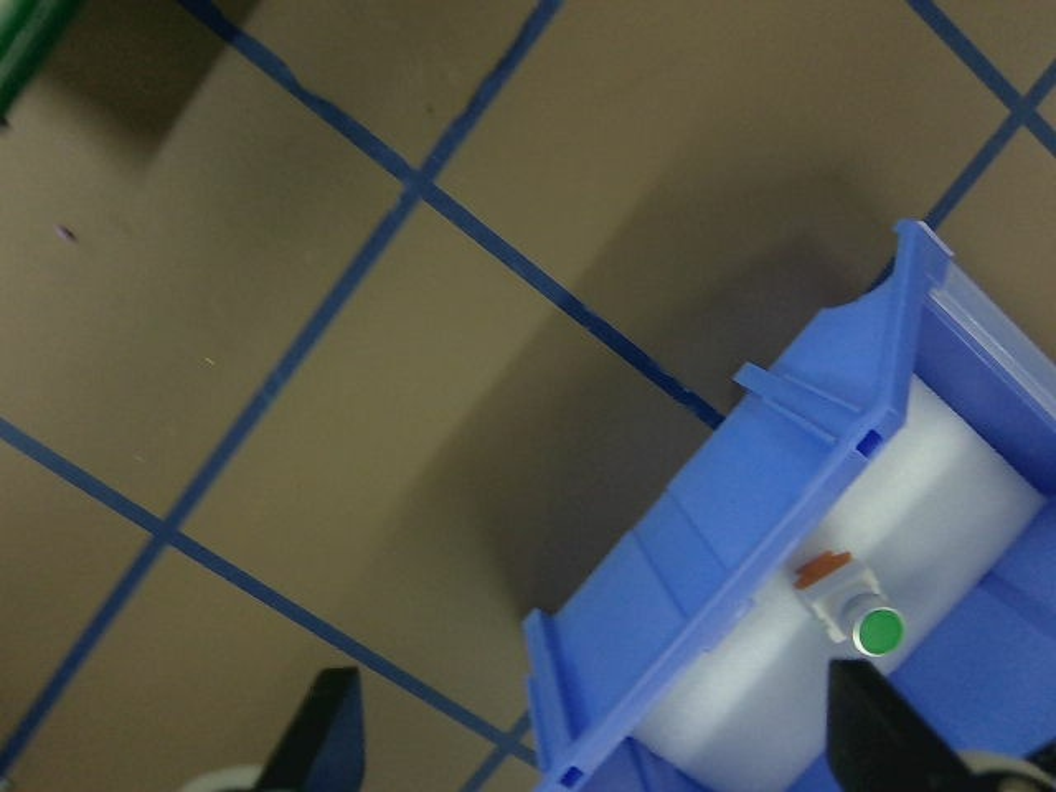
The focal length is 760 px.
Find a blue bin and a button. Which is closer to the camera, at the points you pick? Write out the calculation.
Blue bin: pixel (725, 571), depth: about 32.3 cm
Button: pixel (863, 624), depth: about 41.8 cm
Comparison: 32.3 < 41.8
Closer to the camera: blue bin
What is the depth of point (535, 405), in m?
0.437
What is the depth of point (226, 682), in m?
0.459
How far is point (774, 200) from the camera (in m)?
0.423
